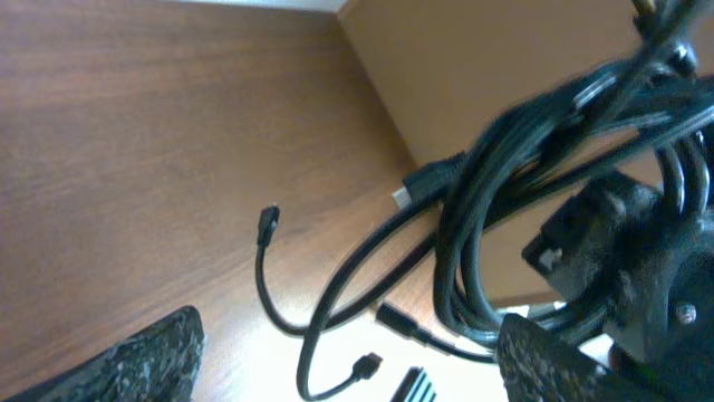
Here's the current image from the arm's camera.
Input: How far is the point at [257, 354] from me, looking through this camera?
Output: 46.7cm
Input: From the camera, how far is the point at [77, 72]?
Output: 43.0cm
Input: The point at [77, 72] from the point at [500, 240], distance?
Output: 83.6cm
